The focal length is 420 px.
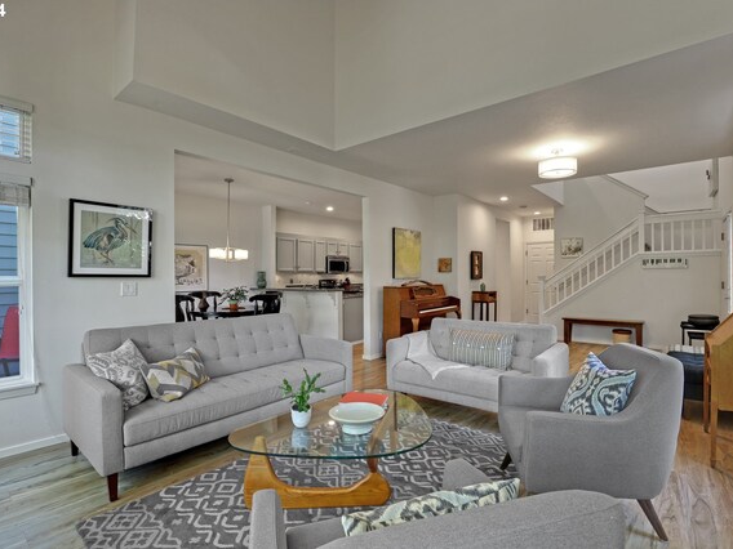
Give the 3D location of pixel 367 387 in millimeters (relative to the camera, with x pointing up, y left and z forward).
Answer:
(-1230, -6, 4536)

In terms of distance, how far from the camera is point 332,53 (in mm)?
4644

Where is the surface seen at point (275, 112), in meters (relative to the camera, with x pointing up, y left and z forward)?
(1.55, 0.87, 3.98)

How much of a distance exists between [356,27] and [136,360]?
3.95 metres

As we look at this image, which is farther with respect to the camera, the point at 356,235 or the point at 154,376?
the point at 356,235

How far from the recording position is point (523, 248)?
10335 millimetres

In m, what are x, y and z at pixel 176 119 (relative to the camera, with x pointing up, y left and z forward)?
(1.38, 1.70, 3.68)

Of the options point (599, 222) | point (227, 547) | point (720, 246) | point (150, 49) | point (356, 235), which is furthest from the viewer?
point (356, 235)

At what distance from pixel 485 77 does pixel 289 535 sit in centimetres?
354

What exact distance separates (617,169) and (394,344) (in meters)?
4.06

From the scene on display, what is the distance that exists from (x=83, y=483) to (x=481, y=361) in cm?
296

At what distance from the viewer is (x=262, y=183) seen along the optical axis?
252 inches

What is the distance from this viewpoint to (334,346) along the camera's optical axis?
3.82 meters

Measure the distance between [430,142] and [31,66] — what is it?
11.2ft

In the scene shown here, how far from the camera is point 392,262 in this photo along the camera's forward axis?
20.9ft

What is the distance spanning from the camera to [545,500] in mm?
781

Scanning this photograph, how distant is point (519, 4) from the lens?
3.35 meters

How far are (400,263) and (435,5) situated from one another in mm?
3491

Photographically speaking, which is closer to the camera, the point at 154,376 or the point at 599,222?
the point at 154,376

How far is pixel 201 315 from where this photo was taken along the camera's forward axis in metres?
5.62

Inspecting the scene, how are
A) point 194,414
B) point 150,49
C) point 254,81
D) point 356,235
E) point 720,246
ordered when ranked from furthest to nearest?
point 356,235
point 720,246
point 254,81
point 150,49
point 194,414

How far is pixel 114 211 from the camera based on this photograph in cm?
330

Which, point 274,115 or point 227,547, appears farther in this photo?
point 274,115
